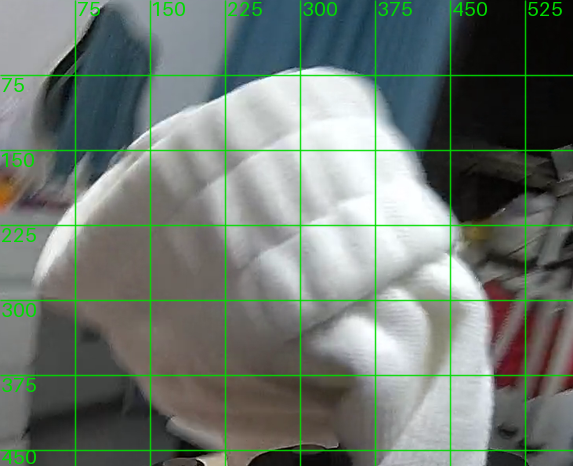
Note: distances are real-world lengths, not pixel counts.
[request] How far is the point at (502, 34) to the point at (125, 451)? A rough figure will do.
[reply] 2.2 m
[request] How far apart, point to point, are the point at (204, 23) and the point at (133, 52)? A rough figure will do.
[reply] 0.4 m
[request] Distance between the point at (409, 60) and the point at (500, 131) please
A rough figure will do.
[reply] 0.5 m
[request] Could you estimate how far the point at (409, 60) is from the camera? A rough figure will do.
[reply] 2.0 m
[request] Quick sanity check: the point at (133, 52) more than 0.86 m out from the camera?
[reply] Yep
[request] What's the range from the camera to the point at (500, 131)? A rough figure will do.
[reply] 2.1 m
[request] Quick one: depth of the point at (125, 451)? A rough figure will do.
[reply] 2.0 m
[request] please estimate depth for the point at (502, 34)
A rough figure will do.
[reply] 2.1 m
